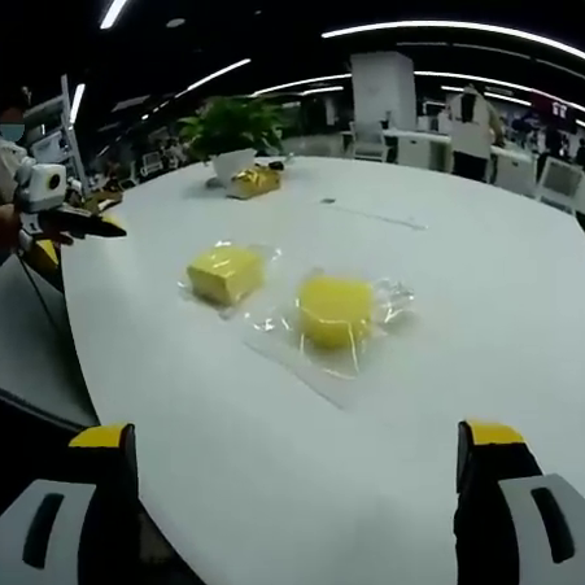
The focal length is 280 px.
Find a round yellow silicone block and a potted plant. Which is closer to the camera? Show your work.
Round yellow silicone block: at (335, 305), depth ≈ 26.1 cm
Potted plant: at (234, 129), depth ≈ 72.3 cm
Compare the depths: 26.1 < 72.3
Closer: round yellow silicone block
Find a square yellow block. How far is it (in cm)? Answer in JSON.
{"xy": [225, 273], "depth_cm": 32.7}
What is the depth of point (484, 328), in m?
0.256
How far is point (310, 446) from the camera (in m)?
0.192
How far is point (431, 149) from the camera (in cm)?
239.6
